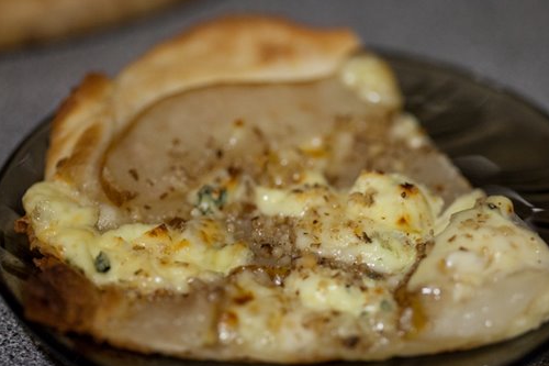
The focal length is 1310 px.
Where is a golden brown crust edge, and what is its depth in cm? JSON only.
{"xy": [183, 73], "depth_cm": 40.6}
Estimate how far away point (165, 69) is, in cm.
40.6
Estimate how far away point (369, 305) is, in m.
0.323
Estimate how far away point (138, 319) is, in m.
0.317
